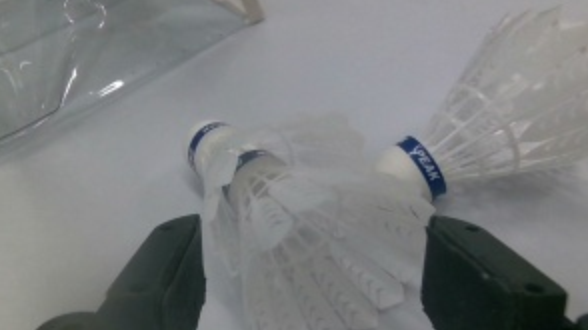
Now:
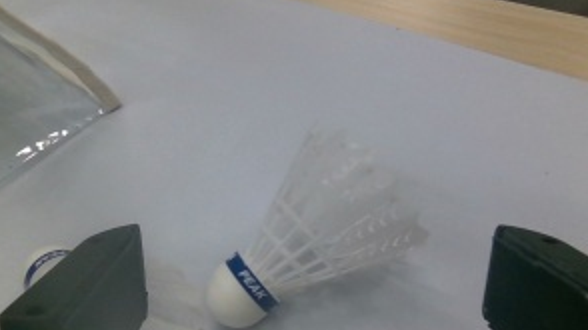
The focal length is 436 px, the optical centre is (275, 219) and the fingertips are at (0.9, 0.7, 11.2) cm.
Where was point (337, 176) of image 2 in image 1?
[542, 56]
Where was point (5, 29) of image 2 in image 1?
out of view
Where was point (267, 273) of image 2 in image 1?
[443, 155]
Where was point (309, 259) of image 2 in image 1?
[492, 143]
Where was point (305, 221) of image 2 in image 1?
[495, 102]
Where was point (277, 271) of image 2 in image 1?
[454, 154]
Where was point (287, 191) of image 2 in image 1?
[475, 73]
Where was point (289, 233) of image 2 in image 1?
[474, 114]
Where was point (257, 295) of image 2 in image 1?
[430, 175]
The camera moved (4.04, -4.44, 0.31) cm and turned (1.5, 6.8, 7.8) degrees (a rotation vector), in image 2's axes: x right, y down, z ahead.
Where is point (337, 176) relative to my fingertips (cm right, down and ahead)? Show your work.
Match in image 1: (542, 56)
Lens distortion: small
Without the rotation = (542, 56) rotated by (-1.5, -6.8, -7.8) degrees = (452, 49)
Shift in y = 49 - 176 = -127 px
Pixels from centre = 49 - 219 = -170 px
Depth = (focal length * move down - pixels from centre * move ahead) / shift = (436 * (-4.44) - (-170) * 0.31) / (-127) = (-1935.84 - (-52.7)) / (-127) = -1883.14 / (-127) = 14.8 cm
Right of the camera = (x - centre x) * depth / focal length = (337 - 275) * 14.8 / 436 = 2.1 cm
Down from the camera = (y - centre y) * depth / focal length = (176 - 219) * 14.8 / 436 = -1.5 cm
Offset = (right, down, depth) - fingertips = (2.1, -1.5, 14.8) - (0.9, 0.7, 11.2) = (1.2, -2.2, 3.6) cm
Between the fingers? no
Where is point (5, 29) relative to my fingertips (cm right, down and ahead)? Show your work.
Match in image 1: out of view, so can't triangulate
Estimated depth ≈ 21.6 cm
Right of the camera ≈ -13.5 cm
Down from the camera ≈ -9.5 cm
Offset = (right, down, depth) - fingertips = (-13.5, -9.5, 21.6) - (0.9, 0.7, 11.2) = (-14.4, -10.2, 10.4) cm
Between the fingers? no
